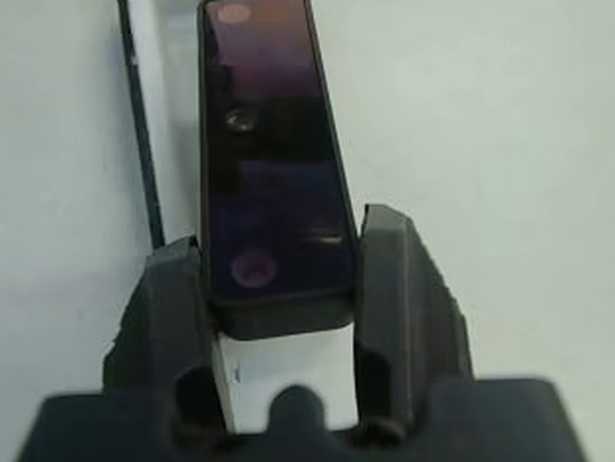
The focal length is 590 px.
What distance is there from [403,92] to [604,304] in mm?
88

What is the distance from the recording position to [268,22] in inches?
5.23

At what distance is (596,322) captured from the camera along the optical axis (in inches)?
6.80

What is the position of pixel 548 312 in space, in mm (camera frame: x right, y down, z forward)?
(71, 24, 171)

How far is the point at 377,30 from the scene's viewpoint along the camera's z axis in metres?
0.190

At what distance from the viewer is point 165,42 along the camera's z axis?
159 millimetres

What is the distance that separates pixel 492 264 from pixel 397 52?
0.240 feet

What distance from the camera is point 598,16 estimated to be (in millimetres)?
203

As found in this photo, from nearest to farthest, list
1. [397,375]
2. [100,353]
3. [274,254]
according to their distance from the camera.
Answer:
[397,375] < [274,254] < [100,353]

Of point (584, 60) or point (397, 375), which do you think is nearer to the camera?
point (397, 375)

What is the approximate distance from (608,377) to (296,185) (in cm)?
11.7

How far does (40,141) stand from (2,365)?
0.204 ft

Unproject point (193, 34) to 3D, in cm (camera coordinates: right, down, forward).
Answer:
(-3.1, -5.3, 16.1)

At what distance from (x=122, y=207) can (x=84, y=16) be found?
0.200ft

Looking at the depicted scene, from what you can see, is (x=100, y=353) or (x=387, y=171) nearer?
(x=100, y=353)

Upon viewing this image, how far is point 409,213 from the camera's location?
0.174 m

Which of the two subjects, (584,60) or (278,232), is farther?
(584,60)

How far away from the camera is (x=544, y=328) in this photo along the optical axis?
170 mm

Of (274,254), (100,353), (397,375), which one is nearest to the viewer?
(397,375)

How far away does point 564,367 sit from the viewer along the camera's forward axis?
6.60 inches

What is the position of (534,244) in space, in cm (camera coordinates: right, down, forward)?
(6.8, 0.4, 17.7)

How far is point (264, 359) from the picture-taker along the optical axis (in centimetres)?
15.8

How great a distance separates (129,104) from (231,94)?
0.202 ft
